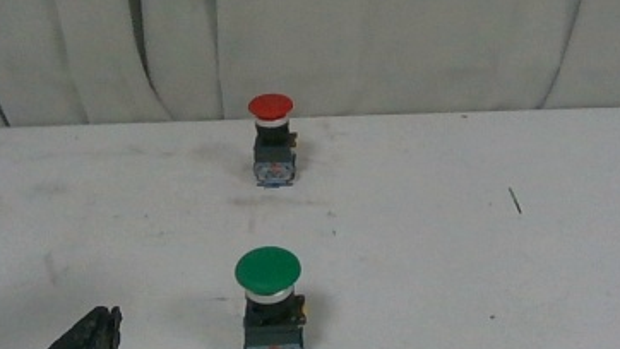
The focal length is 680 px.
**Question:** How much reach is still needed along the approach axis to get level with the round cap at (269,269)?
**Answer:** 23.3 centimeters

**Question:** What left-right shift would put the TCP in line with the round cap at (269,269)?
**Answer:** 3.5 centimeters left

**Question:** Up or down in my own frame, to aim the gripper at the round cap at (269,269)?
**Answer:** down

